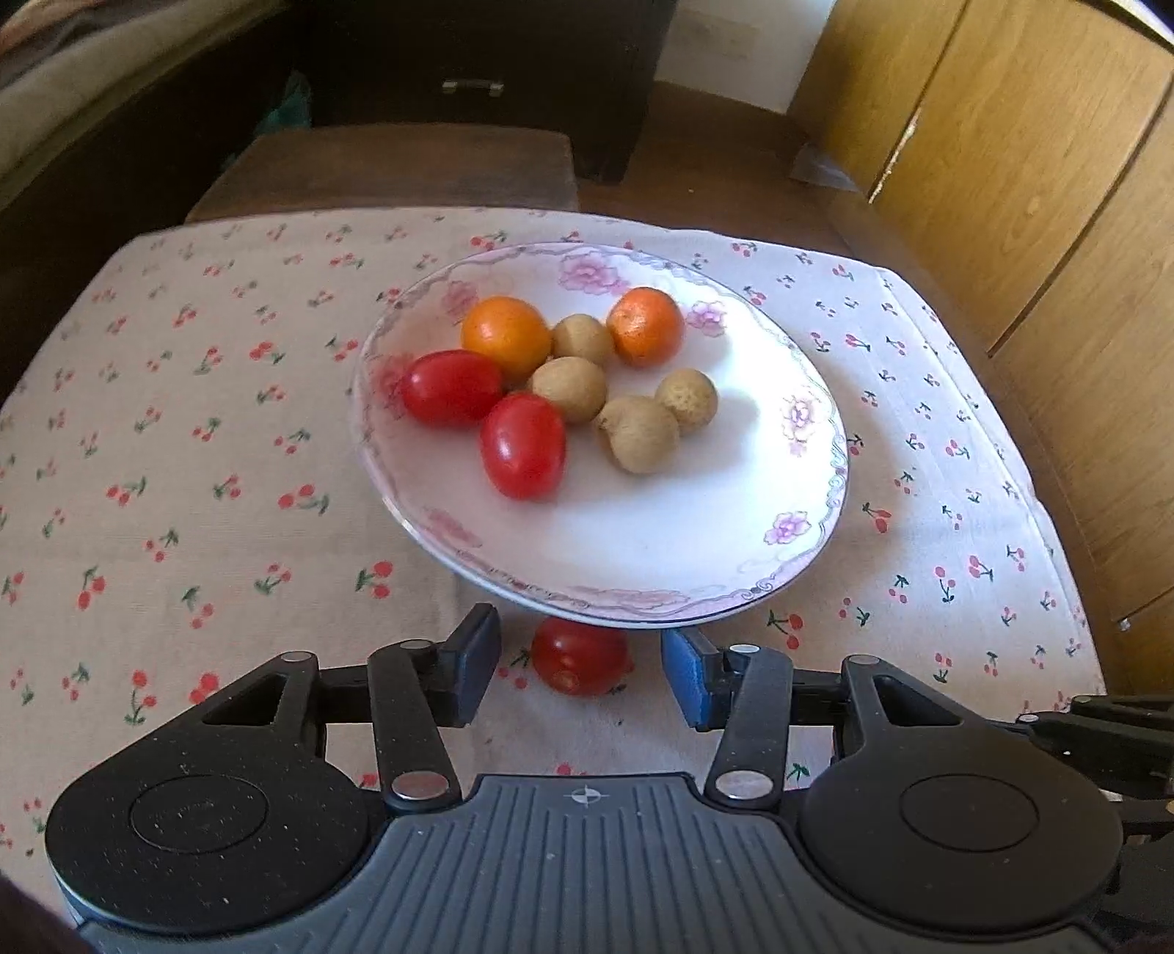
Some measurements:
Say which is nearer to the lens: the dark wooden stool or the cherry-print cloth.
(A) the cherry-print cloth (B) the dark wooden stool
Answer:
(A)
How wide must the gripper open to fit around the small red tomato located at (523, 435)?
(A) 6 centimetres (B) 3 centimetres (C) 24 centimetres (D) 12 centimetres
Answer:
(B)
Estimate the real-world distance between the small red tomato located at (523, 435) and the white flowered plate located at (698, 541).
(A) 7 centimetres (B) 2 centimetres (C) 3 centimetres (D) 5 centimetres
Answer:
(A)
